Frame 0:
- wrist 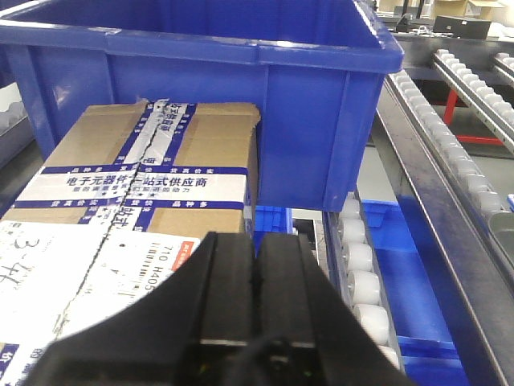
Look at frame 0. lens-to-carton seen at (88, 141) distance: 30 cm
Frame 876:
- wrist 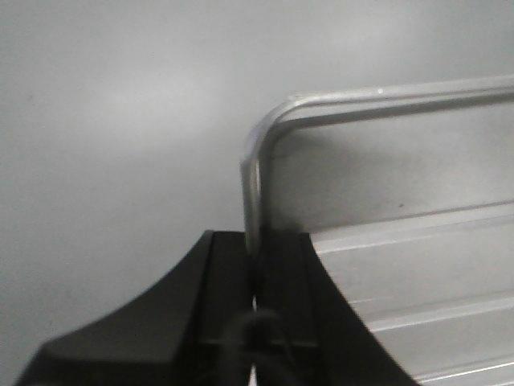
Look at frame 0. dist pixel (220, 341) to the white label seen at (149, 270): 16 cm
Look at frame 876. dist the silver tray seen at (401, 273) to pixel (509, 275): 5 cm
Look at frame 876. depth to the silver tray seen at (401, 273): 17 cm
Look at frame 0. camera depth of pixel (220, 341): 8 cm
